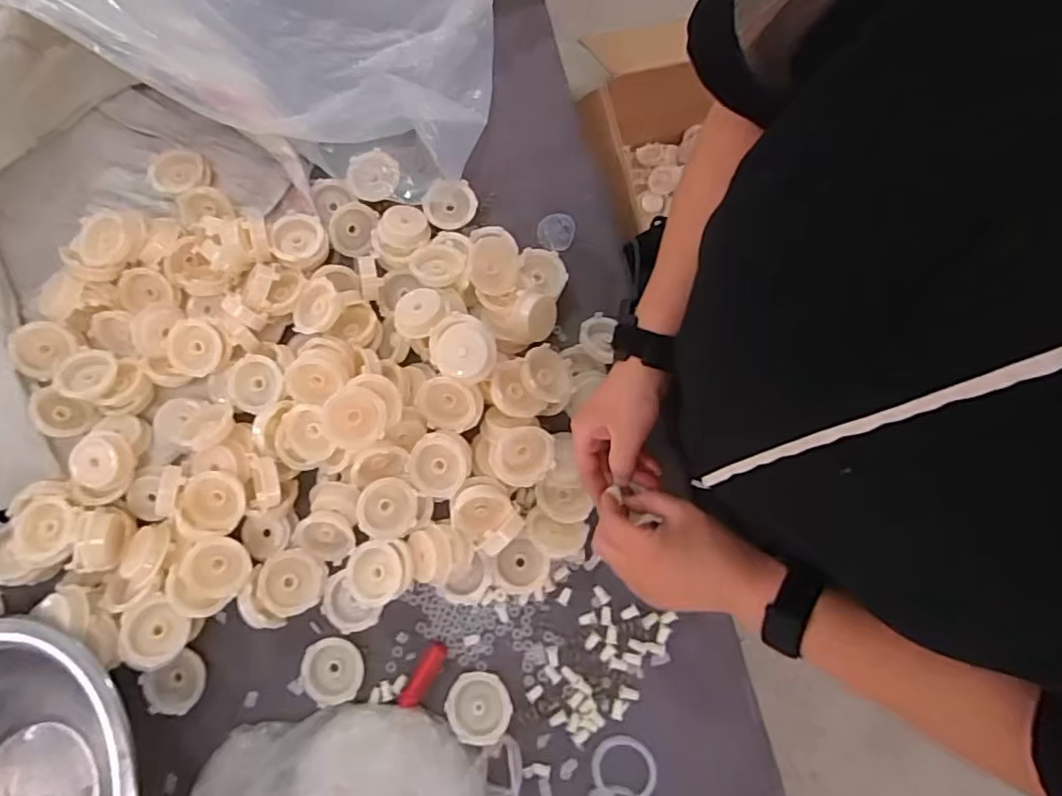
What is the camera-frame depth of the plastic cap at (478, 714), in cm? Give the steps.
Edge pixels: (478, 671), (478, 747)
Actual span across the view ≈ 6.7 cm
Apparent span = 747 − 671 = 76 px
Focal length ≈ 590 px
Distance from the camera = focal length × actual span ÷ apparent span = 590 × 6.7 ÷ 76 = 52.0 cm
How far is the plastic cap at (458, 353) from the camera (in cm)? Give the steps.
Edge pixels: (465, 314), (465, 382)
Actual span across the view ≈ 6.1 cm
Apparent span = 382 − 314 = 68 px
Distance from the camera = focal length × actual span ÷ apparent span = 590 × 6.1 ÷ 68 = 52.9 cm
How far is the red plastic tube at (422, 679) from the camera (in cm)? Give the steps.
Edge pixels: (442, 643), (405, 708)
Actual span across the view ≈ 6.7 cm
Apparent span = √((442 − 405)² + (708 − 643)²) = 75 px
Distance from the camera = focal length × actual span ÷ apparent span = 590 × 6.7 ÷ 75 = 52.7 cm
